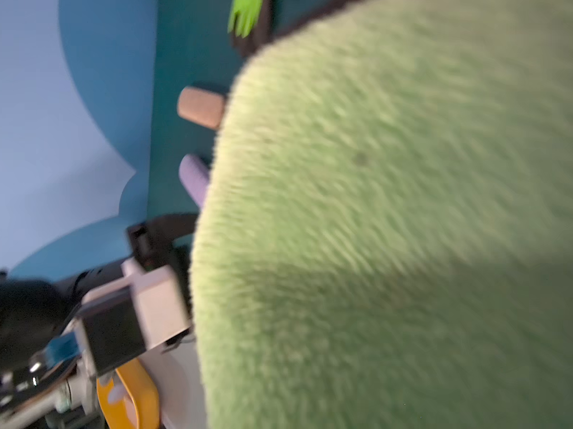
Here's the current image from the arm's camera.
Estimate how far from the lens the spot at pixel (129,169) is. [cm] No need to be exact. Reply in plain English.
Around 71cm.
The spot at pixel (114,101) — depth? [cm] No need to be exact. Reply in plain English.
Maybe 63cm.
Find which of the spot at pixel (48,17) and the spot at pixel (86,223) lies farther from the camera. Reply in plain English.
The spot at pixel (86,223) lies farther out.
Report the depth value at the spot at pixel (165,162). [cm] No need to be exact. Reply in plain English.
It's 67cm away.
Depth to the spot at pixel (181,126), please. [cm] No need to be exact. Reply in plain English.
Estimated at 61cm.
